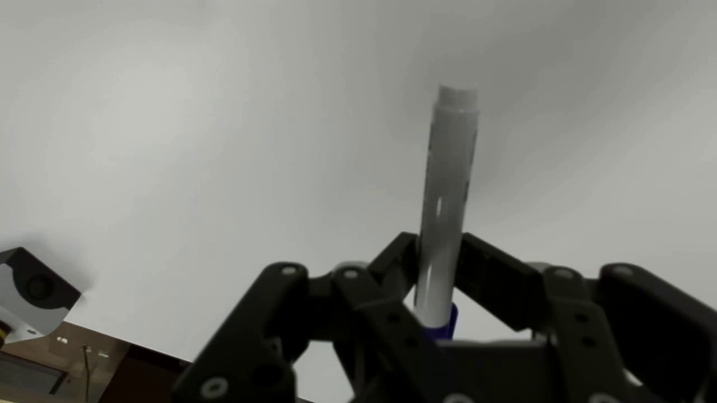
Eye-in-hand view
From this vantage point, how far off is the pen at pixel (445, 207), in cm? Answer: 14.7
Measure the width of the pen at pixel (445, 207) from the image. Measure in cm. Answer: 1.6
